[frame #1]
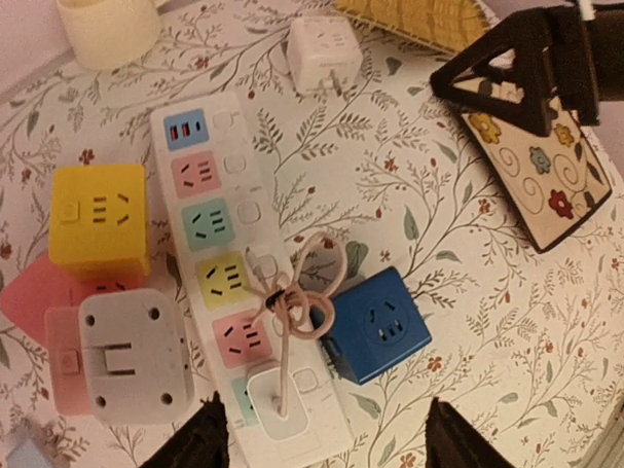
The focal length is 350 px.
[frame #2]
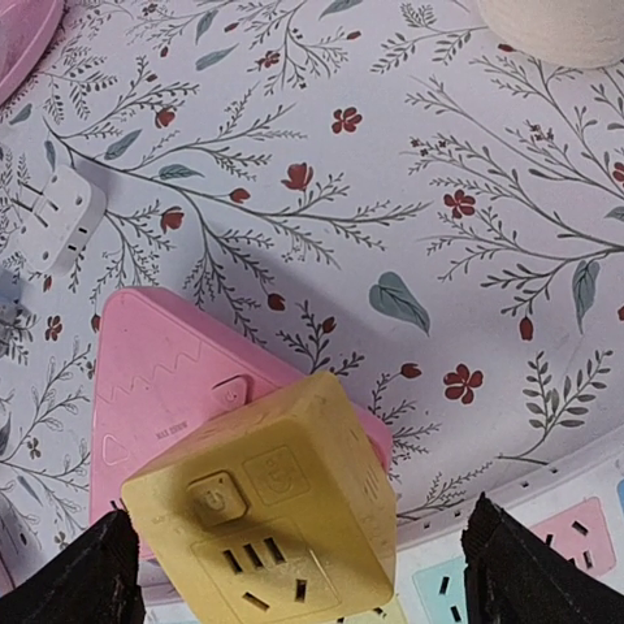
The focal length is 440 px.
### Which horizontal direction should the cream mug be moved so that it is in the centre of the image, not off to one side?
Left.

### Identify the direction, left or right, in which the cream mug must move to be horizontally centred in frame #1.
Right.

